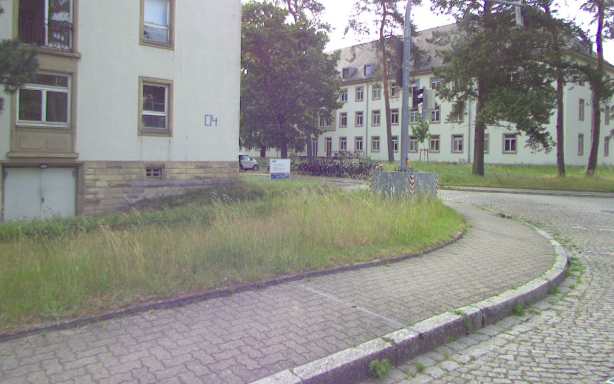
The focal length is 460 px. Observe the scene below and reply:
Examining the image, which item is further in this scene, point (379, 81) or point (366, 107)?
point (366, 107)

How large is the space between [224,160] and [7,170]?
28.3 ft

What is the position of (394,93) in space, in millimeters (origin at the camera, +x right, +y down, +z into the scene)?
(9534, -10521, 51634)

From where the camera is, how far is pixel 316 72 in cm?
3261

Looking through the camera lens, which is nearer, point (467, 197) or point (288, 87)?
point (467, 197)

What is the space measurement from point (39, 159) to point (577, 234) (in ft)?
51.2

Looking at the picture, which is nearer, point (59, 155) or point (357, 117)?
point (59, 155)

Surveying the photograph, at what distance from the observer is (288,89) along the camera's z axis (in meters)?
32.1

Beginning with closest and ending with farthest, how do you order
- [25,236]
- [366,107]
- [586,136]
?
[25,236] < [586,136] < [366,107]

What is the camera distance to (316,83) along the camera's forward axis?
33.3 metres

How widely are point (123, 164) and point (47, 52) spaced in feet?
15.4

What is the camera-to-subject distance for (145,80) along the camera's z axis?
17454 mm

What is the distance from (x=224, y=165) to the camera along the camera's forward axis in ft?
66.6

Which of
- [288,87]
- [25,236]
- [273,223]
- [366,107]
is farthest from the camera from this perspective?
[366,107]

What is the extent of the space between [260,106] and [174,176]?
13955 mm

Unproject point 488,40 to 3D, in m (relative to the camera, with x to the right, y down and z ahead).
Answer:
(9.38, -7.68, 24.95)

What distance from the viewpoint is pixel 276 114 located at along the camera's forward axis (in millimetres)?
34522

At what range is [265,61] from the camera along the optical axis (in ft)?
113

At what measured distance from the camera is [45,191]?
15443mm

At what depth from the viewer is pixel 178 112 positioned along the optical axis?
728 inches

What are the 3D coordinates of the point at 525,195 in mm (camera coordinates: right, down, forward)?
(8563, 58, 19549)

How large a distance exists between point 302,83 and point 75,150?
18.8 meters

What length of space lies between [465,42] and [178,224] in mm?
23557
